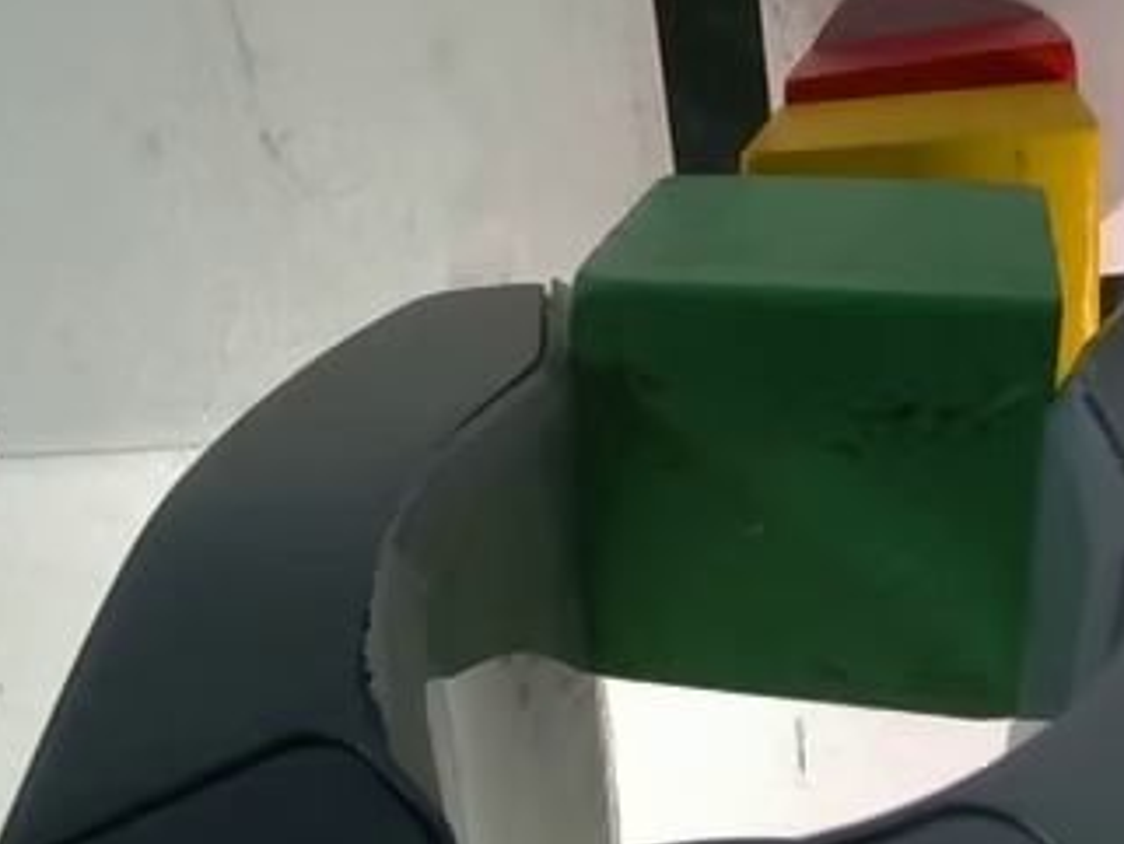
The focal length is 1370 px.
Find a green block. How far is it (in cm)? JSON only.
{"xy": [810, 358], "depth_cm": 10.2}
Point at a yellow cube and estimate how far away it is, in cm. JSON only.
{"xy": [1003, 134], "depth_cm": 15.3}
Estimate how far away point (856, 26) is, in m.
0.23
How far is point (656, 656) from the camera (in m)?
0.12
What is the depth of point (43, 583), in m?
0.31
